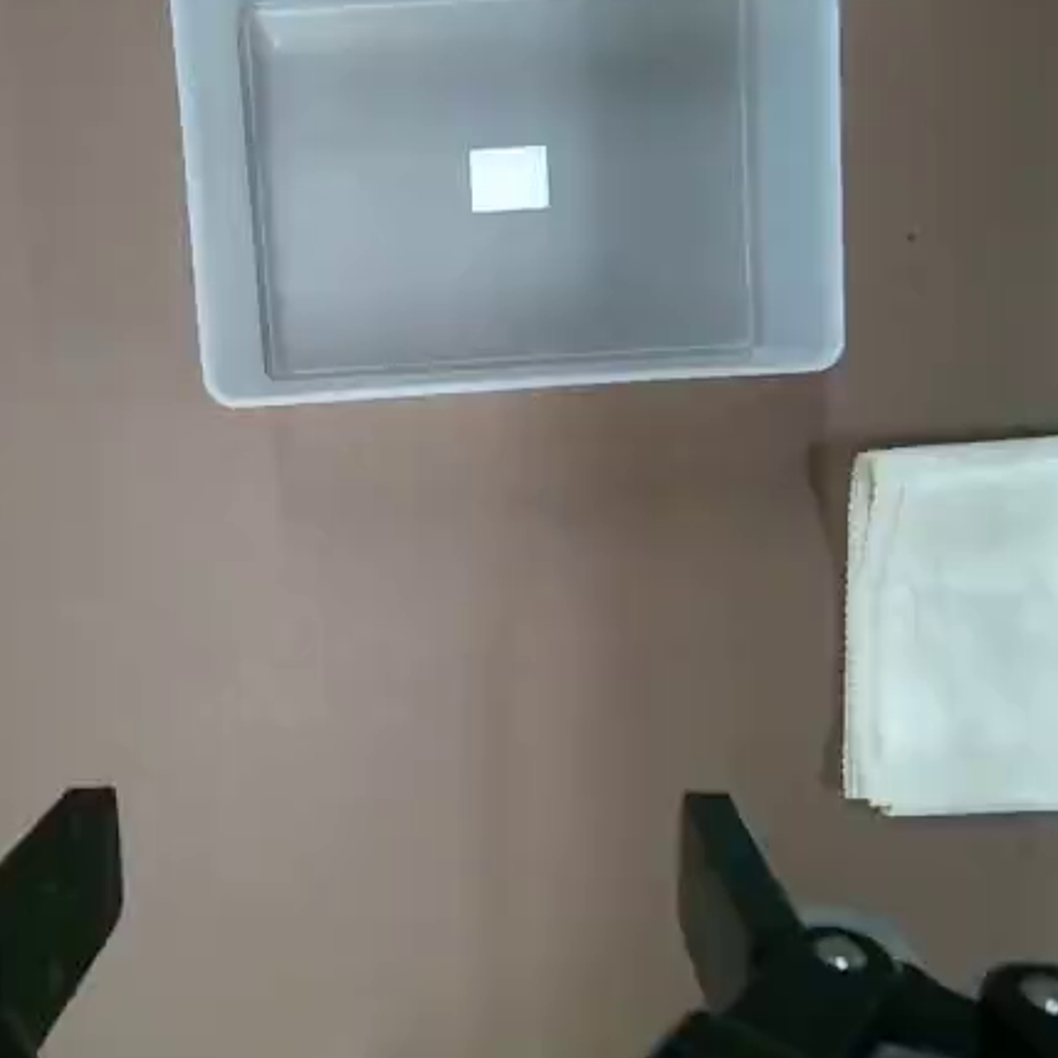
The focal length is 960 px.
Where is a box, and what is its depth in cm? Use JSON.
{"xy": [503, 149], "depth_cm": 56.3}
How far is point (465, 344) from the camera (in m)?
0.578
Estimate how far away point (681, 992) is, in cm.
62.6
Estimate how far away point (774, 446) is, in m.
0.584
